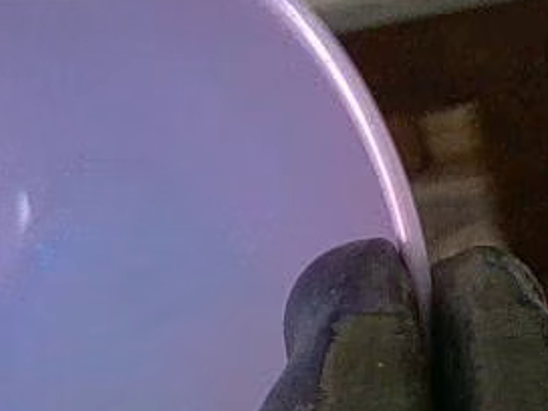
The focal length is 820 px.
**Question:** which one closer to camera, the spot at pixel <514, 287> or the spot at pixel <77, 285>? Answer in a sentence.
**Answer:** The nearer one is the spot at pixel <514, 287>.

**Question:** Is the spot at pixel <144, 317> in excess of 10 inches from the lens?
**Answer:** no

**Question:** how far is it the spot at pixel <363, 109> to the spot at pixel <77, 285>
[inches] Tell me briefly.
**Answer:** Around 2.9 inches, point to point.

